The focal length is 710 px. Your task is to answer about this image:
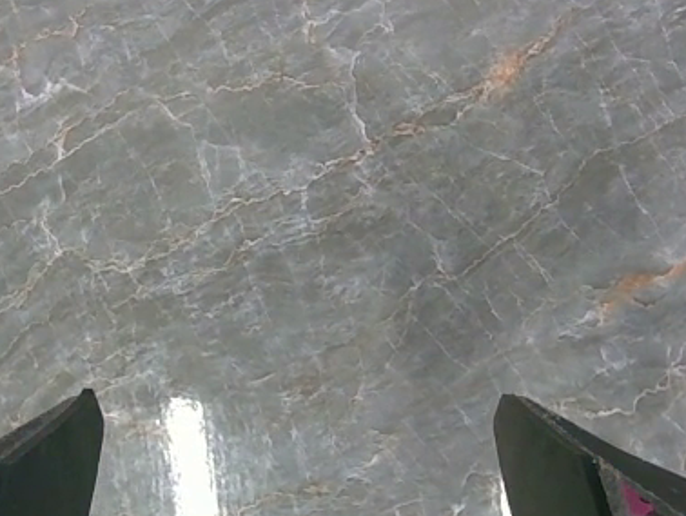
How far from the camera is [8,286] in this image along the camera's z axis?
1.033 ft

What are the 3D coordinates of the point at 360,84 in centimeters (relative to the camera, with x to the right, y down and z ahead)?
(0.7, -7.2, 30.6)

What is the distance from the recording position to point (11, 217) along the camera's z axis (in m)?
0.319

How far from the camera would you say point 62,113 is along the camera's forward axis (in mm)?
322

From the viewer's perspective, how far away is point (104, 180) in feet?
1.034

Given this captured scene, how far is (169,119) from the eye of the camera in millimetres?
315

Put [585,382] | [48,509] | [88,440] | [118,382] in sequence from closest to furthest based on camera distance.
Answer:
[48,509] < [88,440] < [585,382] < [118,382]

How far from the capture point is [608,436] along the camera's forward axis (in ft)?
0.903

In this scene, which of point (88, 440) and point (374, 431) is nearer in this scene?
point (88, 440)

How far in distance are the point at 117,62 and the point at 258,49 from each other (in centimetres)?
6.6

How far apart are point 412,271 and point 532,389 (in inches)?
2.62

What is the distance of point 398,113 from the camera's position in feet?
0.992

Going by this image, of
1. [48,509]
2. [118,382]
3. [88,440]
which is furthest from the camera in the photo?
[118,382]

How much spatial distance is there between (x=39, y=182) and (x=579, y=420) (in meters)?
0.254

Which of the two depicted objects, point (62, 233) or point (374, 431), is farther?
point (62, 233)

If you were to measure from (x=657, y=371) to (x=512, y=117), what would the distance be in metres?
0.115

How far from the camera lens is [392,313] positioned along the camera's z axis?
0.957 ft

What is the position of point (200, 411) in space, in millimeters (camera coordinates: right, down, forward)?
(-61, 65, 296)

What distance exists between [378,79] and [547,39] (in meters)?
0.070

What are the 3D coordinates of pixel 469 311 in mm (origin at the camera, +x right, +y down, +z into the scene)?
(50, 22, 288)

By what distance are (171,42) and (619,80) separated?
0.622 feet

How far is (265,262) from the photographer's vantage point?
0.988 ft

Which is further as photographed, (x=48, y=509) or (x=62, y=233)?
(x=62, y=233)
